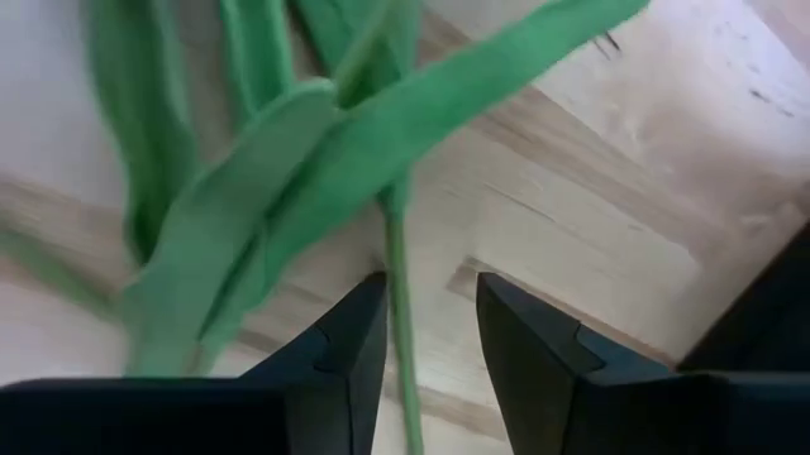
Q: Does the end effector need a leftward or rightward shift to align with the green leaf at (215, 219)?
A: left
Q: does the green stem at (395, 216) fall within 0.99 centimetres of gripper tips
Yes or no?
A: no
